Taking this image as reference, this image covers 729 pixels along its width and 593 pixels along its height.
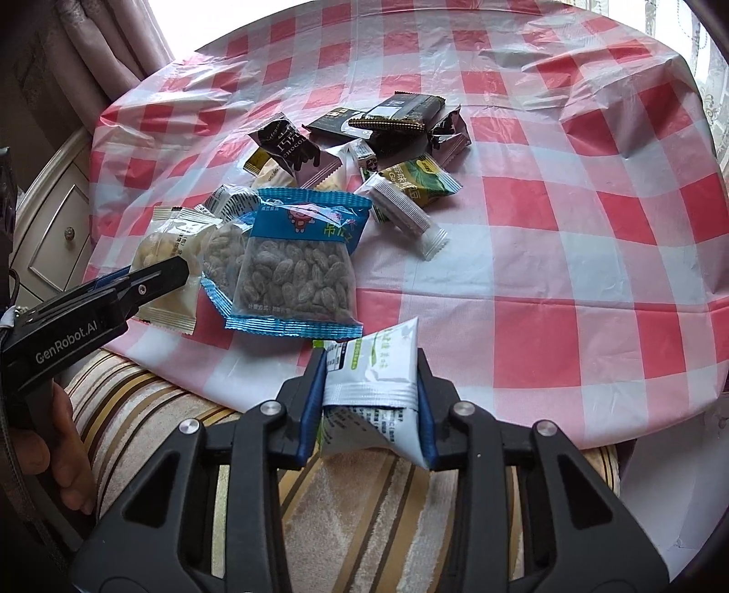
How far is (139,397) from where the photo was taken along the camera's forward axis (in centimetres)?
13.6

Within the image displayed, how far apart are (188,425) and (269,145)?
0.196 meters

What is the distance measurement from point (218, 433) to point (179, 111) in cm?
54.2

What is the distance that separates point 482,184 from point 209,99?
495 millimetres

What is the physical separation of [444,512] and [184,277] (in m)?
0.183

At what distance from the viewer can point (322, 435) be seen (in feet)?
0.325

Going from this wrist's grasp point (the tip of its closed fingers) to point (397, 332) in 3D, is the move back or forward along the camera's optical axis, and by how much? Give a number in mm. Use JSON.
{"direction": "back", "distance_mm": 22}

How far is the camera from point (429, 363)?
14.6cm

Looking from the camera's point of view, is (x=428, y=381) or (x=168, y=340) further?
(x=168, y=340)

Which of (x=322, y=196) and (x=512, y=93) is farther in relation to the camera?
(x=512, y=93)

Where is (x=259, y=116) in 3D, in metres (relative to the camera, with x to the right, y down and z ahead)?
(-0.173, -0.264, 0.363)

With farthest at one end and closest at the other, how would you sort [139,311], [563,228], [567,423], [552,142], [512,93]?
[512,93] > [552,142] > [563,228] > [139,311] > [567,423]

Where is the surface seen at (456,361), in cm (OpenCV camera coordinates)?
(4.8, 4.2, 14.3)

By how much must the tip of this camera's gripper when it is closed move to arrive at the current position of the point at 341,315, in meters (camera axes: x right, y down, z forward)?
(-0.017, -0.018, 0.030)

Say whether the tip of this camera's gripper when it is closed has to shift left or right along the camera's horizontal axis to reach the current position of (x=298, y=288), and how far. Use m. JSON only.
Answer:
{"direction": "left", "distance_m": 0.042}

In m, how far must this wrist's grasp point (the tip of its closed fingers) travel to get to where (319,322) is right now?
0.045

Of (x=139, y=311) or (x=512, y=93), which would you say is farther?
(x=512, y=93)

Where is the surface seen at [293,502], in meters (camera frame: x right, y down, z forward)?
(-0.031, 0.091, 0.087)

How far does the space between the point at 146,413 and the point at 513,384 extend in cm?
22.4

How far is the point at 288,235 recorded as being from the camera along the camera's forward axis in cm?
16.5

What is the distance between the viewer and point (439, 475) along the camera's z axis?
102 mm

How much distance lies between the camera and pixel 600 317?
0.436ft

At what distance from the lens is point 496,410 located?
124 mm

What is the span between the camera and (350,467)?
0.356ft

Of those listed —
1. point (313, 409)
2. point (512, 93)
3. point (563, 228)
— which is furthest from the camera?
point (512, 93)

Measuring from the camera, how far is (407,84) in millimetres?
306

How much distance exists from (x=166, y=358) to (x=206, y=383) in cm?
5.4
